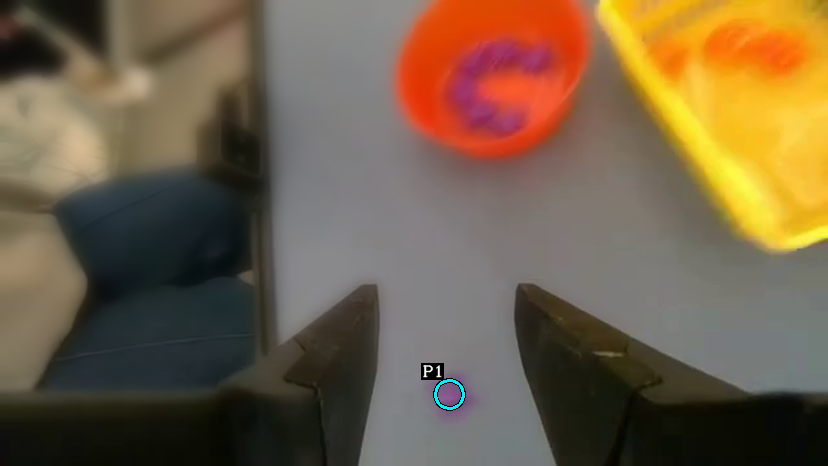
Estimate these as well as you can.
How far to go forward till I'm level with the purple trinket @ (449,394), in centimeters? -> In the pointing direction, the distance still to close between the jaws and the purple trinket @ (449,394) is 11.3 centimetres.
